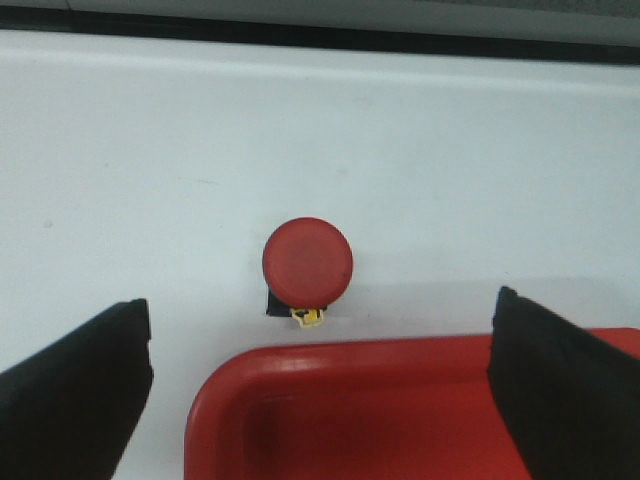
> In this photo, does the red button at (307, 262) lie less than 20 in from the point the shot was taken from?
yes
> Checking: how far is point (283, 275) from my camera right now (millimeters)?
Roughly 206 mm from the viewpoint.
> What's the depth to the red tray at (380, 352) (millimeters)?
That's 245 mm.
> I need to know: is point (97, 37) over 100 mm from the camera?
yes
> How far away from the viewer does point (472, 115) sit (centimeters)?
Roughly 33.1 cm.
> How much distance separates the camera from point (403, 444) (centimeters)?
26.2 cm, roughly.
